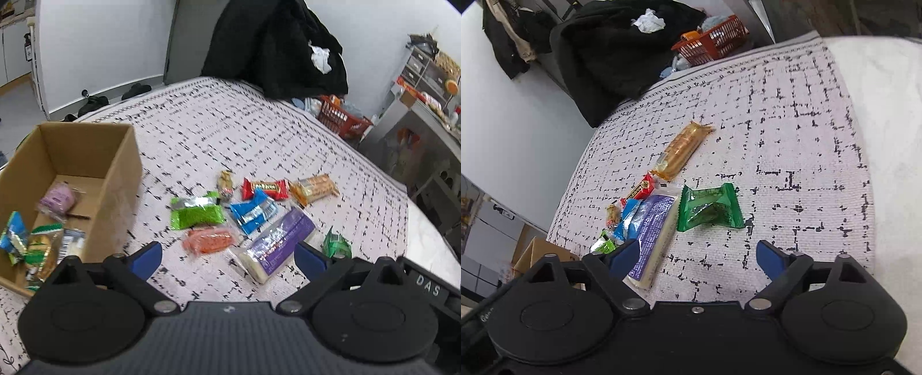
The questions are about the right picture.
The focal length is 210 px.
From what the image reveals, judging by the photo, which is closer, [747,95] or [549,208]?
[747,95]

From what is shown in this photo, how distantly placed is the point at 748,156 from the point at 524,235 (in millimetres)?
2694

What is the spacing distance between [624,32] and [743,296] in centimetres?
65.1

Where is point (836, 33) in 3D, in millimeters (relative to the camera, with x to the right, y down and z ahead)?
(429, -481, 420)

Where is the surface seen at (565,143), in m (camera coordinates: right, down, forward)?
(-0.956, -0.338, 1.316)

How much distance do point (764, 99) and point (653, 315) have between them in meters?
0.287

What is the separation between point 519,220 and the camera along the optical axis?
185.1cm

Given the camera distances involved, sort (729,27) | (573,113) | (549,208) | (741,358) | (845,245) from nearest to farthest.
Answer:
1. (741,358)
2. (845,245)
3. (729,27)
4. (549,208)
5. (573,113)

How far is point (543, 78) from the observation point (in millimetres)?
1097

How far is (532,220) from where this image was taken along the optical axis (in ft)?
3.631

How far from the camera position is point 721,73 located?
1.223 ft

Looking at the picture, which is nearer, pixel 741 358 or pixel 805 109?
pixel 741 358

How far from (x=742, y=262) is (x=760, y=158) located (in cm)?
11.2

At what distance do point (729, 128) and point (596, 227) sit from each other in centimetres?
28.1

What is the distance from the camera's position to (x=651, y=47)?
506 mm

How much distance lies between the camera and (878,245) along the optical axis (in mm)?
123

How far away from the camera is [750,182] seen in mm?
218

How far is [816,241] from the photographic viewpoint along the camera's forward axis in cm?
15.6

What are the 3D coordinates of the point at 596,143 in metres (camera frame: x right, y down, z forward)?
(-0.276, -0.128, 0.534)

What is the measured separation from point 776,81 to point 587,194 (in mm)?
427

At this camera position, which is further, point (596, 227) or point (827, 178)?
point (596, 227)

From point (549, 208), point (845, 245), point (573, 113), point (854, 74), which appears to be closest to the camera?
point (845, 245)

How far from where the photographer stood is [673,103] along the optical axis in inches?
16.01
